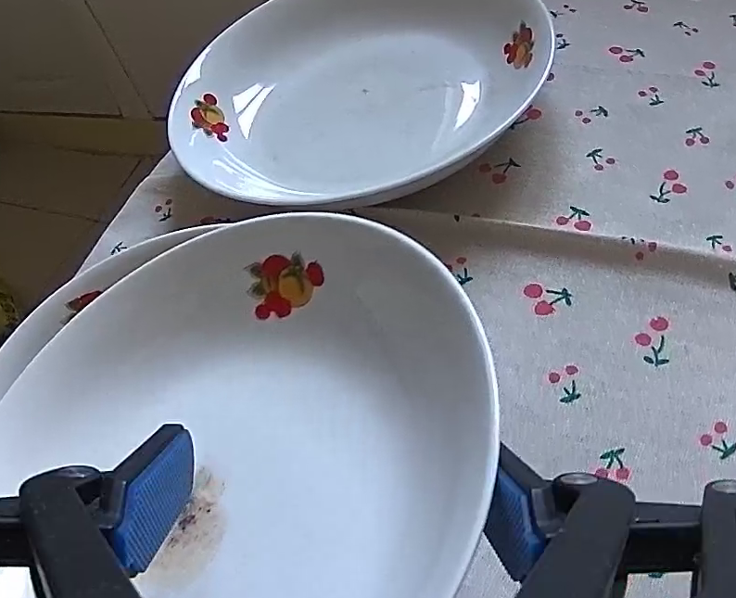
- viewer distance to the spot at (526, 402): 21.4 cm
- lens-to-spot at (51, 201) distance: 130.4 cm
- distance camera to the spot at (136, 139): 124.7 cm
